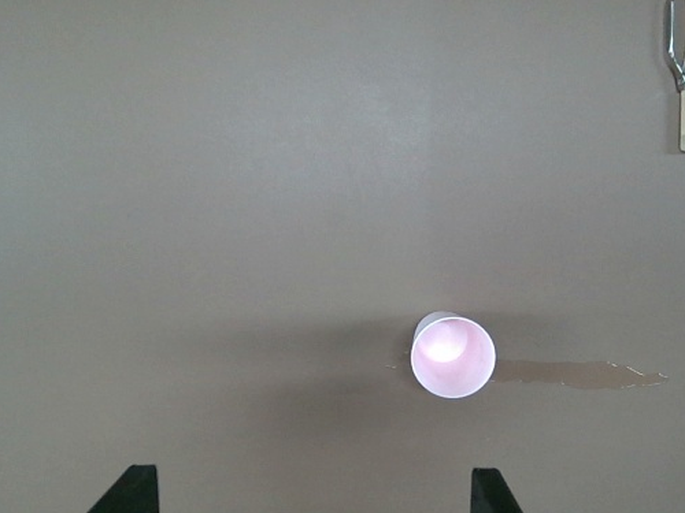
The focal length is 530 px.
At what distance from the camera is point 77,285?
0.58 m

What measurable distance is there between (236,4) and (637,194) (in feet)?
1.48

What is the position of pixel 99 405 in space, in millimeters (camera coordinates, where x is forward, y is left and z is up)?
(588, 272, -167)

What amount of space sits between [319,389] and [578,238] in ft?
1.04

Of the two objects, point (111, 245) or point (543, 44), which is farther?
point (111, 245)

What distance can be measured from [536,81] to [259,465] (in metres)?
0.50

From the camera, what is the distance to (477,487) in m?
0.14

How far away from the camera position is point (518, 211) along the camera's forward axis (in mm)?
546

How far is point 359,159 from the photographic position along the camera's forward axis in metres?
0.55

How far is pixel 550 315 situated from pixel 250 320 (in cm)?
31.9

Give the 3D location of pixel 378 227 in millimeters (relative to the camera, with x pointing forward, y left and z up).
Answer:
(555, -38, 30)

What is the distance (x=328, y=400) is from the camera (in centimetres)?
57.4

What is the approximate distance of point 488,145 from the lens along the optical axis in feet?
1.78

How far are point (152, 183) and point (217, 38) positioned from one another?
0.16m

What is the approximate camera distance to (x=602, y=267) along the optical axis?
21.53 inches

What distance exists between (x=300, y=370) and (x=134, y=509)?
444mm

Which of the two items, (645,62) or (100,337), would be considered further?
(100,337)

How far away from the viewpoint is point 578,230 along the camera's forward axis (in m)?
0.55

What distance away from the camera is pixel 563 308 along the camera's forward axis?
0.55 m

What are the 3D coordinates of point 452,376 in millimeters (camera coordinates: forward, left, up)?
(527, -111, -121)
